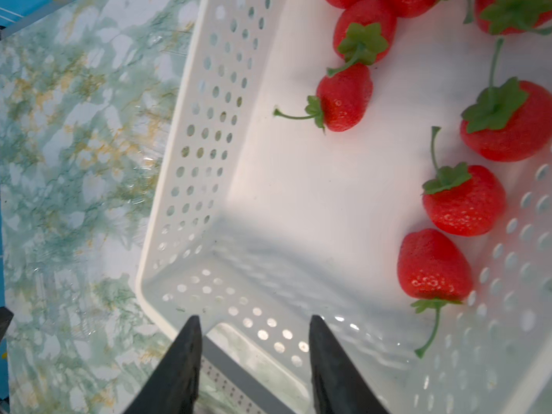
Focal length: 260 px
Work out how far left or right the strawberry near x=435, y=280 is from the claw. 0.104 m to the right, roughly.
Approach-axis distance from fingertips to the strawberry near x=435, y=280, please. Looks like 0.046 m.
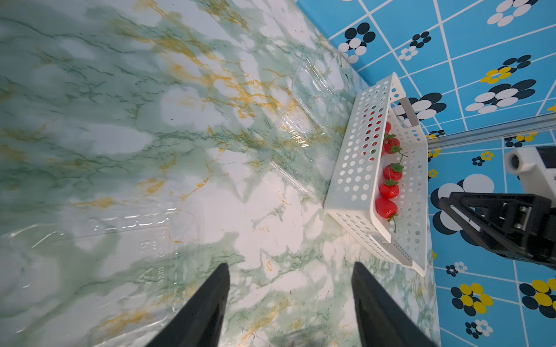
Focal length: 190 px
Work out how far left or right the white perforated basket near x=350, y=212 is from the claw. 0.085 m to the right, roughly.
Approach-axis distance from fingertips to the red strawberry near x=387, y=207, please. Looks like 0.255 m.
